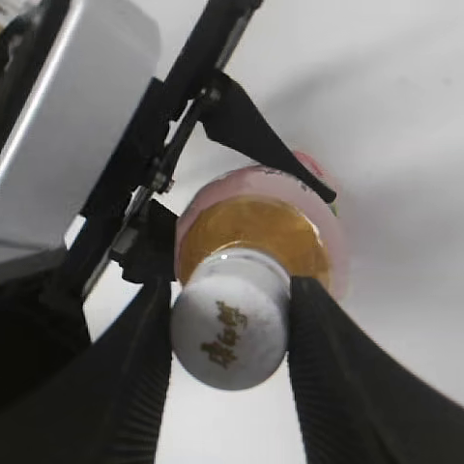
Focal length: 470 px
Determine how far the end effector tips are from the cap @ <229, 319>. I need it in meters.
roughly 0.008 meters
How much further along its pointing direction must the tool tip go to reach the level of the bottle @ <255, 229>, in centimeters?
roughly 4.3 centimeters
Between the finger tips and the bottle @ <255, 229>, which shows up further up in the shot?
the bottle @ <255, 229>
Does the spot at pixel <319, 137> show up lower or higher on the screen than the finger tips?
higher
